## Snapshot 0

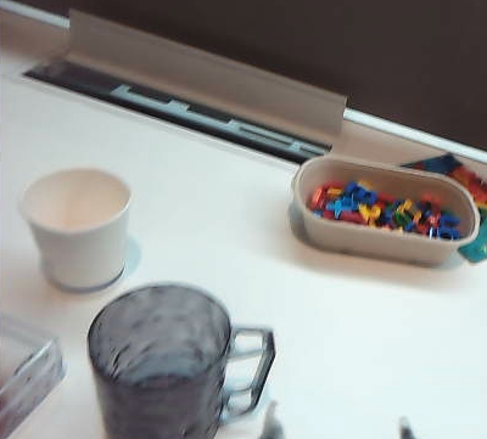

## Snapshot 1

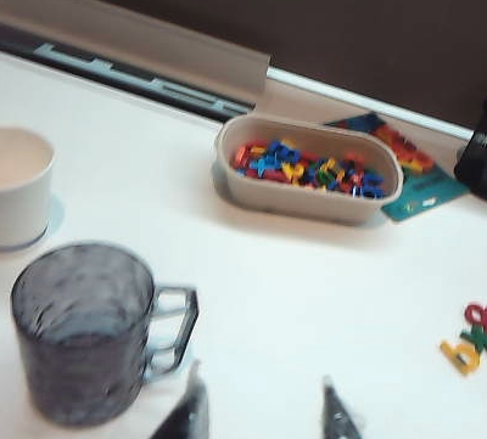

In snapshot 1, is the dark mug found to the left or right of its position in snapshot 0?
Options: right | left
left
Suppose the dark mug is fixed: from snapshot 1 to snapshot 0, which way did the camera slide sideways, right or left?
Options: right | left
left
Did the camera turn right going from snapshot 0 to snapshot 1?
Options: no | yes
yes
